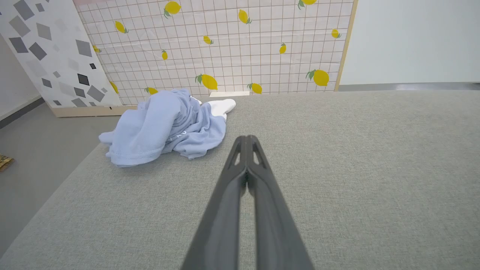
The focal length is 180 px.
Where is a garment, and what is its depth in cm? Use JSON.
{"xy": [164, 127], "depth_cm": 26.8}
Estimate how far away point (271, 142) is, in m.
0.317
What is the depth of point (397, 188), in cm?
23.1
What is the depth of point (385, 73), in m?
1.067
